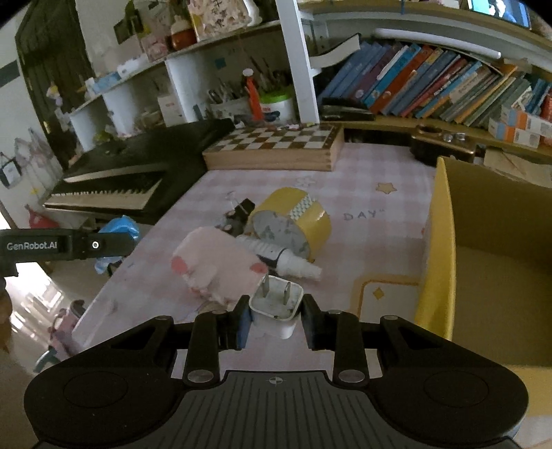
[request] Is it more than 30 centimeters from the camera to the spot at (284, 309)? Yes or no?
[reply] No.
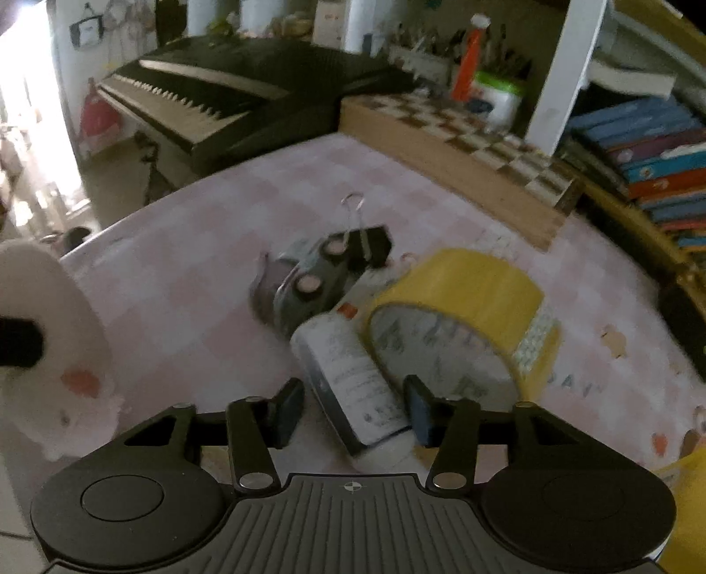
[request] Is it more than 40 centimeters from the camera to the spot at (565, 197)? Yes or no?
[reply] No.
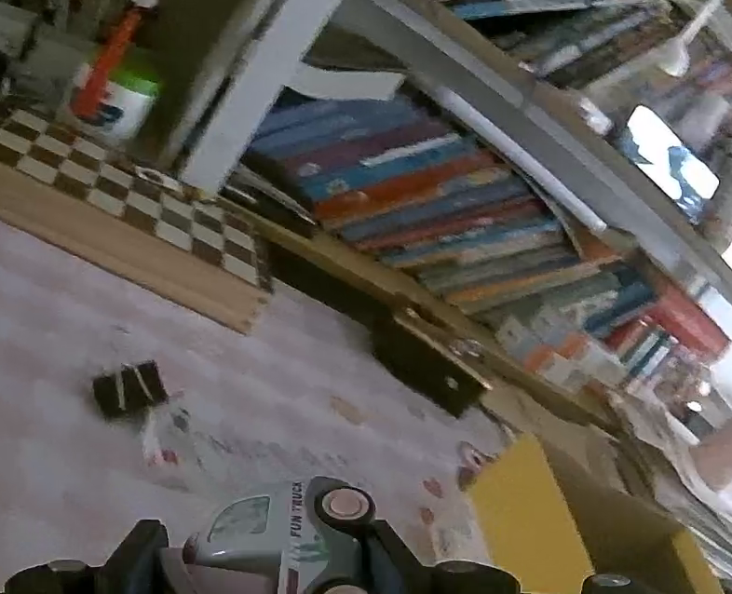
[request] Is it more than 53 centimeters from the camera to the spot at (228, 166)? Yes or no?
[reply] Yes.
